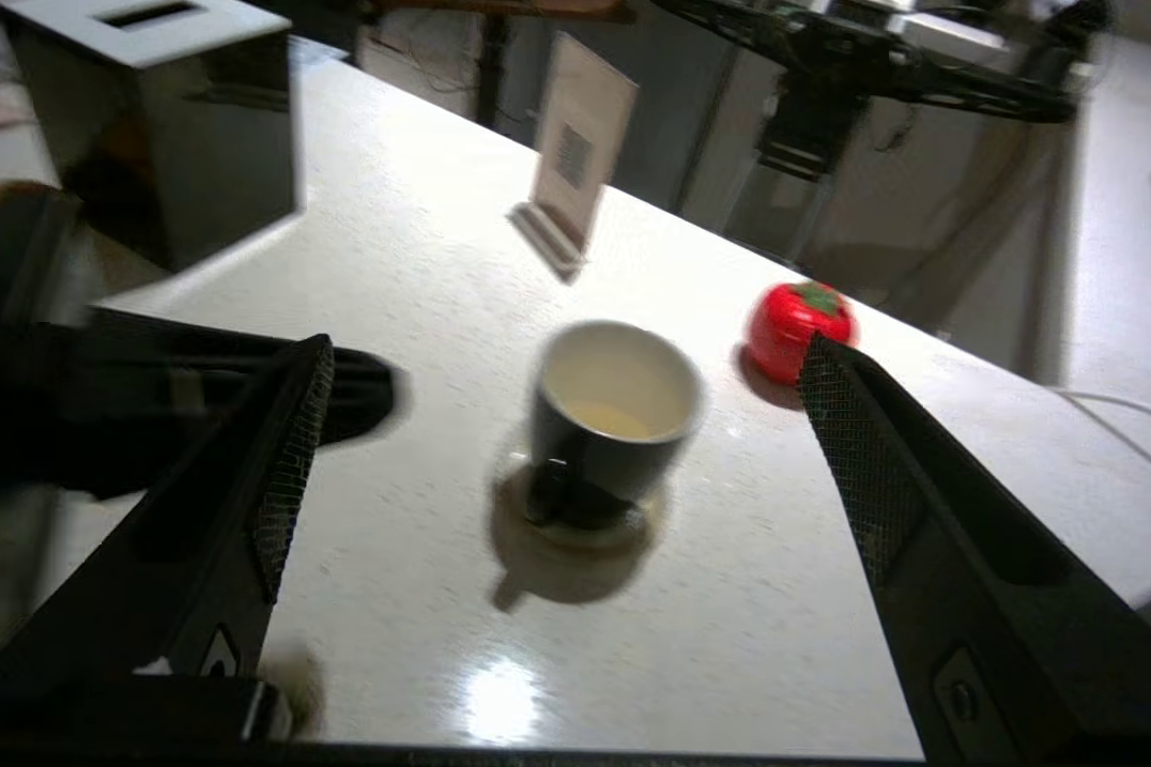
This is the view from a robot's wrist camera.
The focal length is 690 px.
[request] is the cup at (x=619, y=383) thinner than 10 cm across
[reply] Yes
